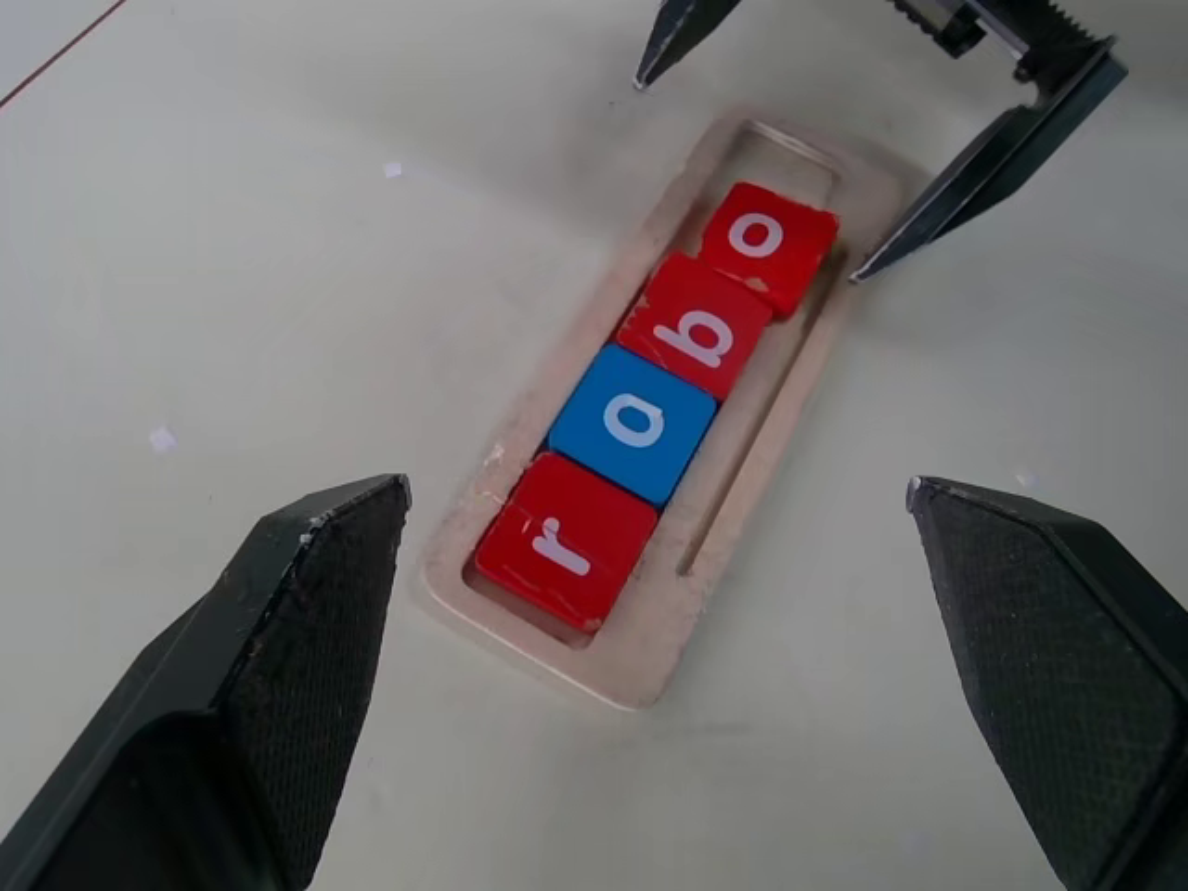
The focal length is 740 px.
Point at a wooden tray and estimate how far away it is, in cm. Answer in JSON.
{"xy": [624, 663], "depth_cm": 15.6}
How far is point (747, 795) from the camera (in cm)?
15.2
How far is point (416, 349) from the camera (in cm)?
18.4
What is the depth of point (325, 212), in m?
0.196
